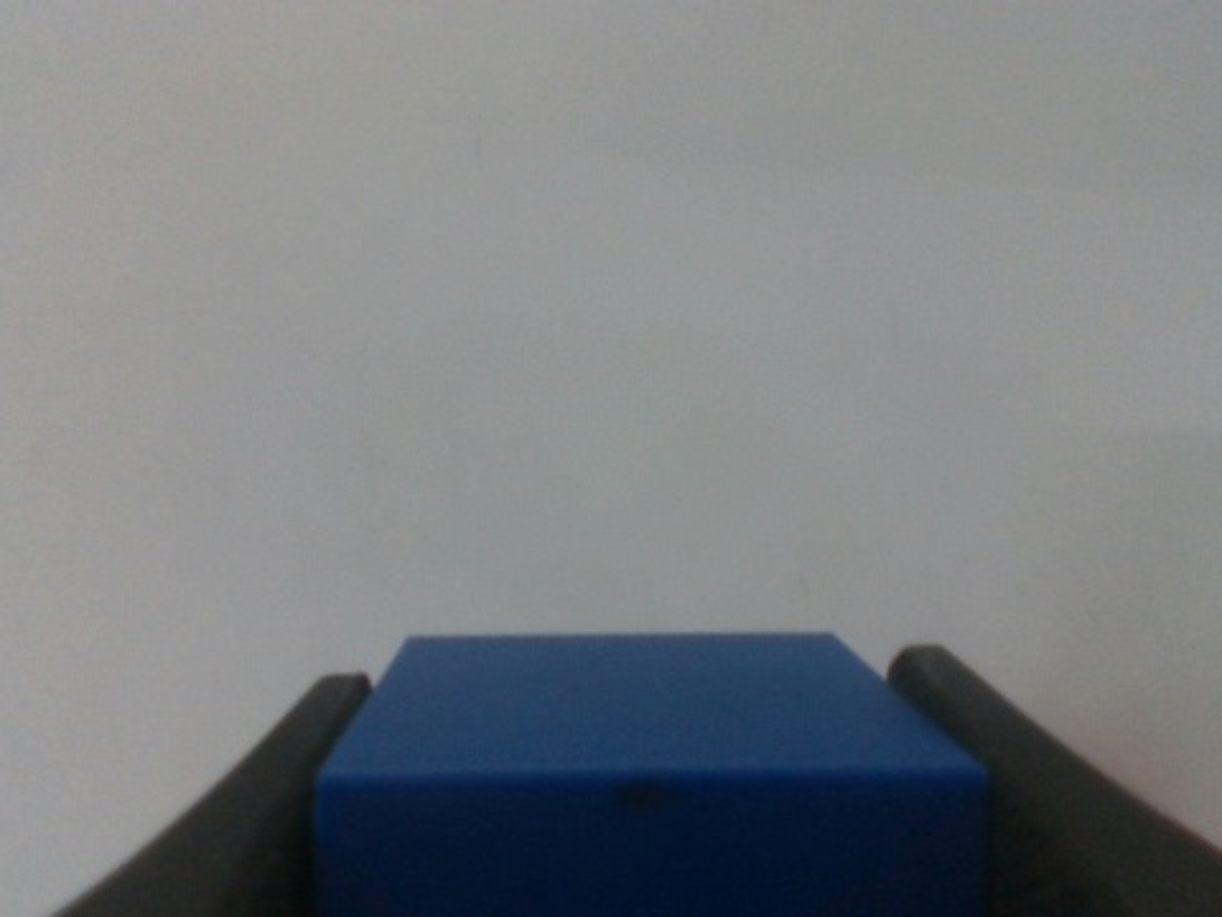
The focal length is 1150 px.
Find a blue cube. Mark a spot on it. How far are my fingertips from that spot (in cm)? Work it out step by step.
Where the fingertips would meet: pixel (646, 759), depth ≈ 11.9 cm
Blue cube: pixel (686, 775), depth ≈ 10.0 cm
Forward = object depth − fingertip depth = 10.0 − 11.9 = -1.9 cm
Right of the fingertips ≈ 0.3 cm
Down from the fingertips ≈ -0.4 cm
Distance = √(forward² + right² + down²) = √((-1.9)² + 0.3² + (-0.4)²) = 2.0 cm
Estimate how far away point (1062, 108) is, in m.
0.279
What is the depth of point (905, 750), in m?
0.108
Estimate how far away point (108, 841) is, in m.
0.279
